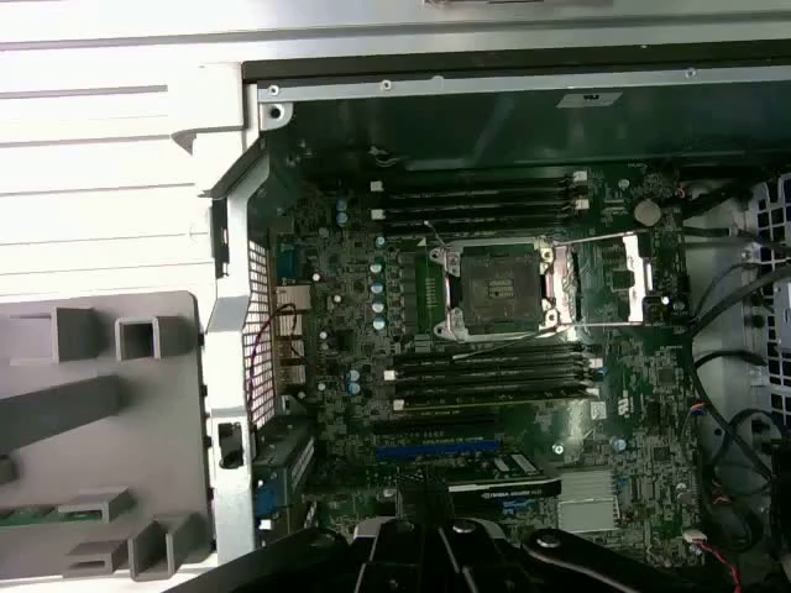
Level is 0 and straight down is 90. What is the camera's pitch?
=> 87°
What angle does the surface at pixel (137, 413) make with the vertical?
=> 88°
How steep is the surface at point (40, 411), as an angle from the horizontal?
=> 84°
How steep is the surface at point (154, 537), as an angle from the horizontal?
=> 78°
